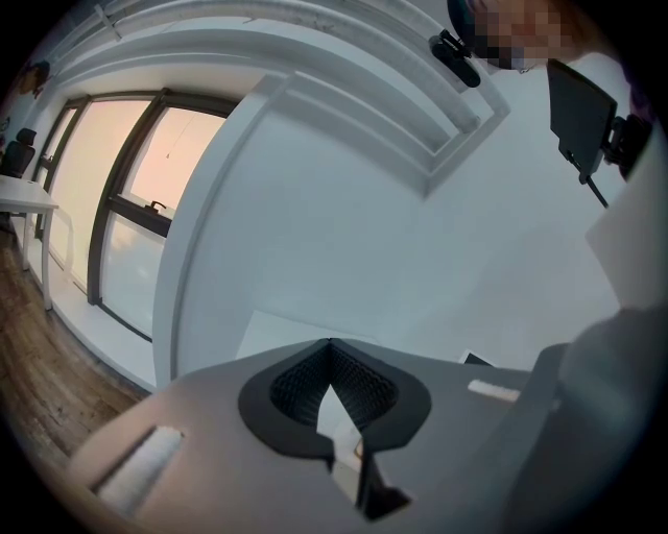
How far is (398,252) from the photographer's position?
2.465 feet

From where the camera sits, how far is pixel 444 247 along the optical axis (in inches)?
23.06

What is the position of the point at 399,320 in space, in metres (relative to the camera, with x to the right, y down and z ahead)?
(0.305, 0.261, 0.673)

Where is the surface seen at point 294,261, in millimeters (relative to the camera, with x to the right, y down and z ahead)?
(-152, -13, 617)

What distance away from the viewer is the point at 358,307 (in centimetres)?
72.0

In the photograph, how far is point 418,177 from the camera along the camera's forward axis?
0.745 metres

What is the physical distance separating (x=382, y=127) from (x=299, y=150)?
0.481m

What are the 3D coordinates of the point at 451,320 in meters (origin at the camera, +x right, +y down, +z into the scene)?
(0.414, 0.197, 0.458)

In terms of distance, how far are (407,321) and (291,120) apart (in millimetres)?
1027

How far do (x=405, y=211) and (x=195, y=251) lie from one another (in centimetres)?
96.6

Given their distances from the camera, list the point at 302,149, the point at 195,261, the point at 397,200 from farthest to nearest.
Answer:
1. the point at 397,200
2. the point at 302,149
3. the point at 195,261

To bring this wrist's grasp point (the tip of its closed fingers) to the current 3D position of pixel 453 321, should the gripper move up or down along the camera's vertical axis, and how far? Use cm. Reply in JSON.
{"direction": "down", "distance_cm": 14.6}

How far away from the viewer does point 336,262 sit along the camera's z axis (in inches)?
26.19

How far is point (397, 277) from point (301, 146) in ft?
2.489

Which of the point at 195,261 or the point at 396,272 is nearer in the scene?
the point at 195,261

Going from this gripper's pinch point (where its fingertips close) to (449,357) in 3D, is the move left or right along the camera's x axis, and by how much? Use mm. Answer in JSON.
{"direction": "right", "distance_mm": 380}

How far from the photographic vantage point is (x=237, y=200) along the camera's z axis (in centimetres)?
53.2

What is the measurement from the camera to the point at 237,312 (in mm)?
572

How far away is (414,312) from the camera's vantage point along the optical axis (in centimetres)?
61.5

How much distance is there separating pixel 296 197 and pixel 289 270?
294 millimetres

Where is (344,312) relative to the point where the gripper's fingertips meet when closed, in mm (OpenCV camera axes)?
(47, 167, 592)

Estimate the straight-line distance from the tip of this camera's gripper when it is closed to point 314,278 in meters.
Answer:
0.543

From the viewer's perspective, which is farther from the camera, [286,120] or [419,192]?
[419,192]

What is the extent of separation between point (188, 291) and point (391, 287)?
928 millimetres

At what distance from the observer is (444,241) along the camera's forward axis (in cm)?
59.3

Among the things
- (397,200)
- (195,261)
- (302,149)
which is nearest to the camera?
(195,261)

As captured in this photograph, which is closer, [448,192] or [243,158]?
[243,158]
